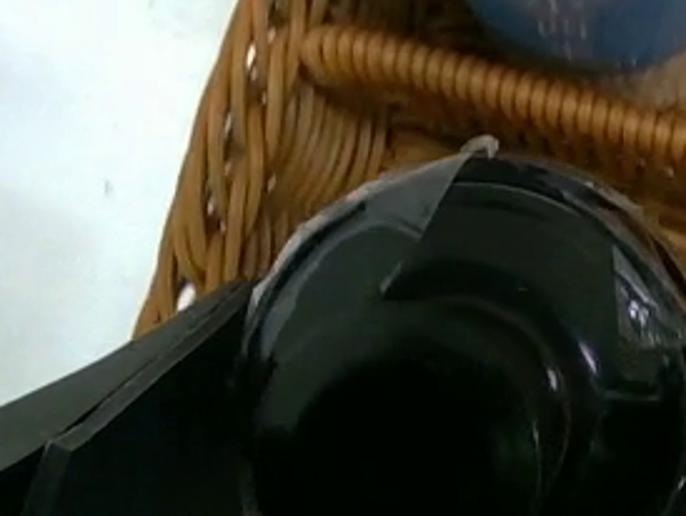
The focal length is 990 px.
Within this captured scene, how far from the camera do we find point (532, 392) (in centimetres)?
10.8

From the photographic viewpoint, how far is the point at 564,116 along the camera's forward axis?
17.1 cm

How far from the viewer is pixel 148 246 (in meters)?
0.27

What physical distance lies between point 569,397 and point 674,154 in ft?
0.24

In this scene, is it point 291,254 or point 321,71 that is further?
point 321,71

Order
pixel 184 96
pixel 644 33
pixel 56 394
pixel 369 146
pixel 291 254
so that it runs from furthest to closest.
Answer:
pixel 184 96 → pixel 369 146 → pixel 644 33 → pixel 291 254 → pixel 56 394

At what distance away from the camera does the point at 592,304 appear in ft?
0.37

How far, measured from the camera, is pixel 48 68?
282 millimetres

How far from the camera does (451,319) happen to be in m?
0.11

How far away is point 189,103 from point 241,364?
14.8 centimetres

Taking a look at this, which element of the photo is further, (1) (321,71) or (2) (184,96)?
(2) (184,96)

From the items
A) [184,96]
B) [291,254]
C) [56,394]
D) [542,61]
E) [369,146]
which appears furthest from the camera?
[184,96]

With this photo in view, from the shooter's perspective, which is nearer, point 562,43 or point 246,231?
point 562,43

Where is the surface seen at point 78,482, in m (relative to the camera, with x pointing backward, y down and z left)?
(-0.090, 0.019, 0.022)

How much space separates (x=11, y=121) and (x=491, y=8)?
6.64 inches

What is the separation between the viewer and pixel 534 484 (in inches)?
4.22

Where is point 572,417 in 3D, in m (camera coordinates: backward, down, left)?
(-0.110, 0.018, -0.026)

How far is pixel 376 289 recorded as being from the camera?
0.12 metres

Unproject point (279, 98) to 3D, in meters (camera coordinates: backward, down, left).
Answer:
(-0.189, -0.030, 0.012)

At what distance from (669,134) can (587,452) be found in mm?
76

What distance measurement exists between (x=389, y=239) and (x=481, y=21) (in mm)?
73

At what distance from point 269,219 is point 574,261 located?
9.3 cm

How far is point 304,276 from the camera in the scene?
12.5 cm
